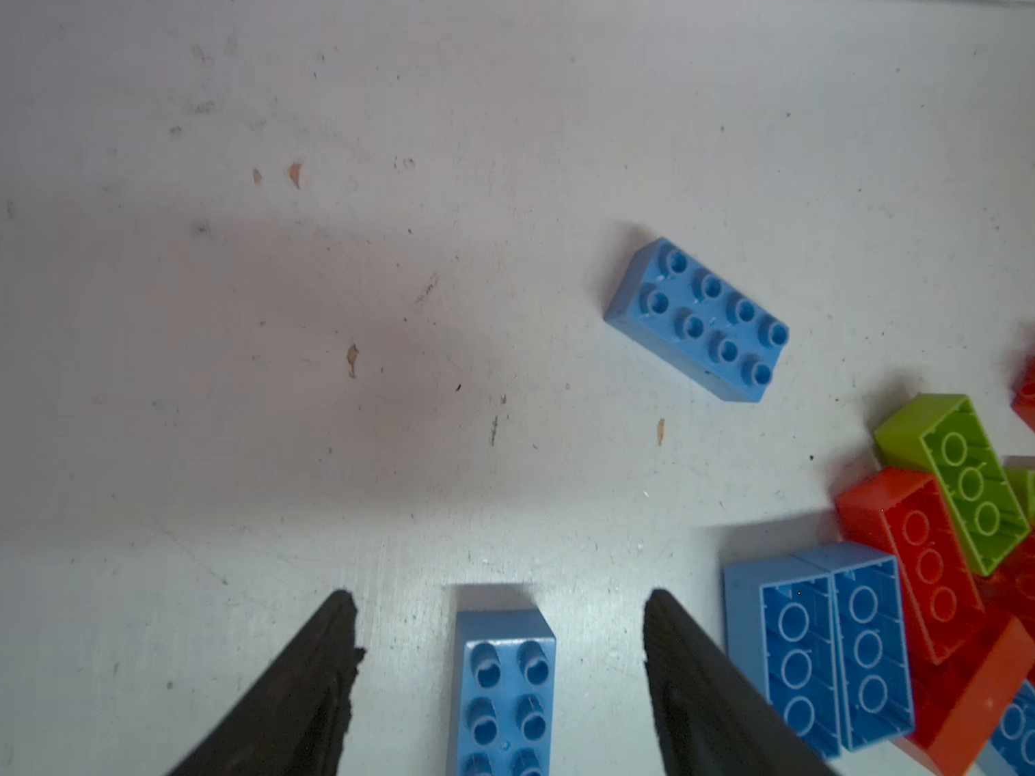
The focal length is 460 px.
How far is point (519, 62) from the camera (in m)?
0.181
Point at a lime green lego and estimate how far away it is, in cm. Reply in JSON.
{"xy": [930, 438], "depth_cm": 19.5}
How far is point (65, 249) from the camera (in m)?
0.146
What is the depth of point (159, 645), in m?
0.146
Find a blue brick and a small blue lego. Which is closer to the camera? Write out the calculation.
Blue brick: pixel (502, 641), depth ≈ 15.1 cm
Small blue lego: pixel (1031, 746), depth ≈ 19.7 cm
Depths: 15.1 < 19.7
Closer to the camera: blue brick
